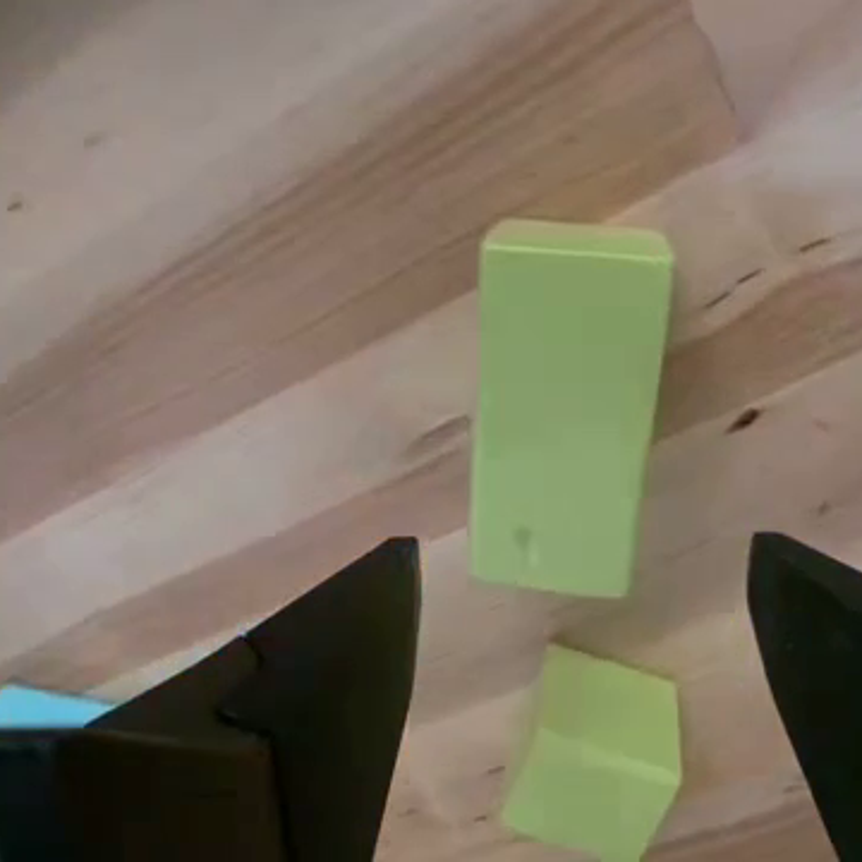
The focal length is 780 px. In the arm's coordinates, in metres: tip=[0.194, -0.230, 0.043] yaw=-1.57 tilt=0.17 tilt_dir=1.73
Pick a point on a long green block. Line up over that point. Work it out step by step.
Long green block: at (568, 408)
Where the gripper would land: (607, 494)
Error right in the picture ≈ -0.007 m
Error up in the picture ≈ 0.015 m
Picture right, in the arm's axes = (cos(yaw), sin(yaw)) = (cos(-1.57), sin(-1.57)) = (0.001, -1.000)
Picture up, in the arm's axes = (-sin(yaw), cos(yaw)) = (1.000, 0.001)
Move = error right × picture right + error up × picture up = -0.007 × (0.001, -1.000) + 0.015 × (1.000, 0.001) = (0.015, 0.007) m
Goal = tip + move = (0.194, -0.230) + (0.015, 0.007) = (0.209, -0.223) m
Length of the move = √(0.015² + 0.007²) = 0.017 m
Already lined up (within 0.02 m)? 0.017 < 0.02, so yes
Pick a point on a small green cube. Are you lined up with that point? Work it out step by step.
Small green cube: at (595, 755)
Where the gripper would land: (607, 494)
Error right in the picture ≈ 0.000 m
Error up in the picture ≈ -0.059 m
Picture right, in the arm's axes = (cos(yaw), sin(yaw)) = (cos(-1.57), sin(-1.57)) = (0.001, -1.000)
Picture up, in the arm's axes = (-sin(yaw), cos(yaw)) = (1.000, 0.001)
Move = error right × picture right + error up × picture up = 0.000 × (0.001, -1.000) + (-0.059) × (1.000, 0.001) = (-0.059, 0.000) m
Goal = tip + move = (0.194, -0.230) + (-0.059, 0.000) = (0.135, -0.230) m
Length of the move = √((-0.059)² + 0.000²) = 0.059 m
Lined up (within 0.02 m)? 0.059 ≥ 0.02, so no
